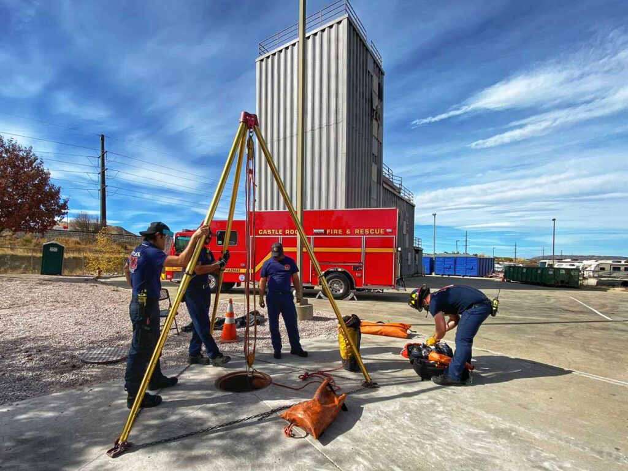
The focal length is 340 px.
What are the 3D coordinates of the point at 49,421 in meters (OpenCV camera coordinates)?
(-2.26, 1.59, 2.91)

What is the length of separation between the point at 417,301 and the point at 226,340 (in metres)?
3.20

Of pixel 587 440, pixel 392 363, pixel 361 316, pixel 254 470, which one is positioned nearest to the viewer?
pixel 254 470

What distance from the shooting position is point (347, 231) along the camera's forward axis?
1178 cm

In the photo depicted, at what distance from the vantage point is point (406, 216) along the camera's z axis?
2653 cm

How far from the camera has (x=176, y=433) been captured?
2.77 m

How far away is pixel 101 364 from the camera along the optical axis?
4.35 meters

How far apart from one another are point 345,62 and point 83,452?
16.7 metres

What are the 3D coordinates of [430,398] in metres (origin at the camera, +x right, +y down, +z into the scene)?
(1.25, 1.75, 3.65)

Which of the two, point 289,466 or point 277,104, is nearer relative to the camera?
point 289,466

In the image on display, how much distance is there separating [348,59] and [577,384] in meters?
15.5

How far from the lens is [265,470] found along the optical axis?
7.80 feet

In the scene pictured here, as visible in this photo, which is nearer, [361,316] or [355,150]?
[361,316]

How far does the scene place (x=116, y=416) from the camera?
9.93ft

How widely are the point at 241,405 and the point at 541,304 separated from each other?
1327 centimetres

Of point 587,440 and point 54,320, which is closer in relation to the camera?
point 587,440

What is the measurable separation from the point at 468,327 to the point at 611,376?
2432mm

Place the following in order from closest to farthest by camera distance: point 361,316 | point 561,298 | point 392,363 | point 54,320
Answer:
point 392,363, point 54,320, point 361,316, point 561,298

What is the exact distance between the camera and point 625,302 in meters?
14.0

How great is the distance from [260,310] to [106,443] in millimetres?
6567

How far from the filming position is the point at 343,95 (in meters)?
16.0

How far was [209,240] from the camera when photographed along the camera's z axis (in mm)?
3670

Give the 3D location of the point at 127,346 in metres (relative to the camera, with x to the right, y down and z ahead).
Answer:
(-2.86, 1.71, 5.22)
